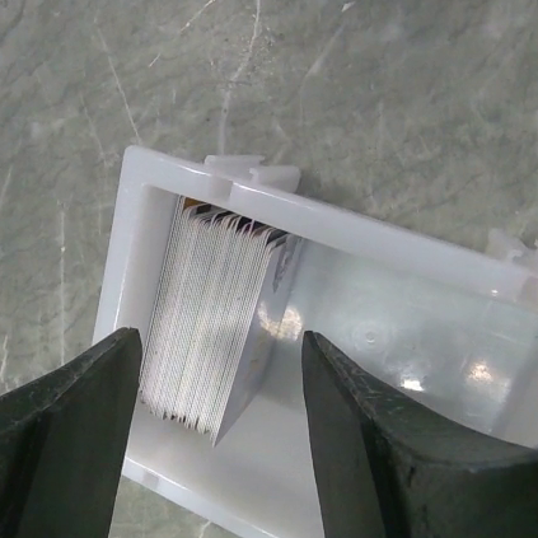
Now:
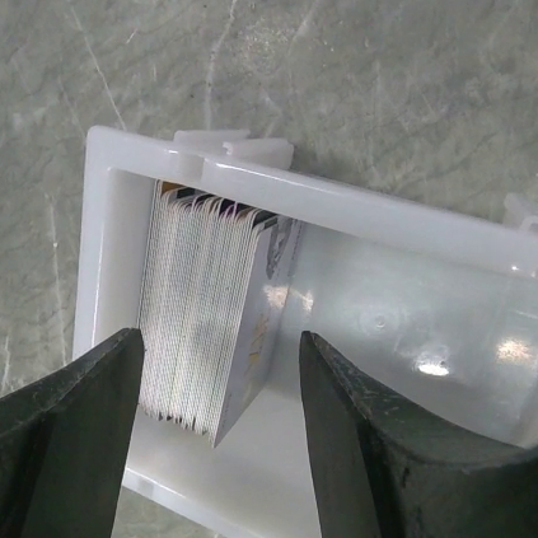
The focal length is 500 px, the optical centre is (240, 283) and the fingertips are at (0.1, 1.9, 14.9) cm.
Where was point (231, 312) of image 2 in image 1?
[241, 321]
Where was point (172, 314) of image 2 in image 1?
[184, 320]
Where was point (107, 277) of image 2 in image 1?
[130, 284]
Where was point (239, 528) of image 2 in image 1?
[238, 520]
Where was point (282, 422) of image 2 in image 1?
[276, 426]
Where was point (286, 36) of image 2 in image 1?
[300, 73]
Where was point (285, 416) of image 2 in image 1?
[278, 420]
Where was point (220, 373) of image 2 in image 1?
[225, 377]
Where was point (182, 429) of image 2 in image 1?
[185, 428]
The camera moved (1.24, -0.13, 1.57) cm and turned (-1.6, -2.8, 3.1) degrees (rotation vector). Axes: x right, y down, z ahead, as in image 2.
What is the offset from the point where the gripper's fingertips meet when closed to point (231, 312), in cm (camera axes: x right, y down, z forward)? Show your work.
Match in image 1: (241, 321)
Lens distortion: small
Without the rotation = (241, 321) rotated by (1.6, 2.8, -3.1) degrees = (267, 306)
Shift in x = 267 - 231 = 36 px
Pixels from centre = 267 - 240 = 27 px
Depth = (focal length * move right - pixels from centre * move ahead) / shift = (500 * 1.24 - 27 * 1.57) / 36 = (620 - 42.39) / 36 = 577.61 / 36 = 16.0 cm
Right of the camera = (x - centre x) * depth / focal length = (231 - 240) * 16.0 / 500 = -0.3 cm
Down from the camera = (y - centre y) * depth / focal length = (312 - 283) * 16.0 / 500 = 0.9 cm
From the fingertips = (right, down, depth) - fingertips = (-0.3, 0.9, 16.0) - (0.1, 1.9, 14.9) = (-0.4, -1.0, 1.1) cm
Between the fingers? maybe
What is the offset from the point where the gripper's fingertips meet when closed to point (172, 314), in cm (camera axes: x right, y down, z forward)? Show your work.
Match in image 1: (184, 320)
Lens distortion: small
Without the rotation = (184, 320) rotated by (1.6, 2.8, -3.1) degrees = (210, 308)
Shift in x = 210 - 172 = 38 px
Pixels from centre = 210 - 240 = -30 px
Depth = (focal length * move right - pixels from centre * move ahead) / shift = (500 * 1.24 - (-30) * 1.57) / 38 = (620 - (-47.1)) / 38 = 667.1 / 38 = 17.6 cm
Right of the camera = (x - centre x) * depth / focal length = (172 - 240) * 17.6 / 500 = -2.4 cm
Down from the camera = (y - centre y) * depth / focal length = (314 - 283) * 17.6 / 500 = 1.1 cm
From the fingertips = (right, down, depth) - fingertips = (-2.4, 1.1, 17.6) - (0.1, 1.9, 14.9) = (-2.5, -0.8, 2.7) cm
Between the fingers? no
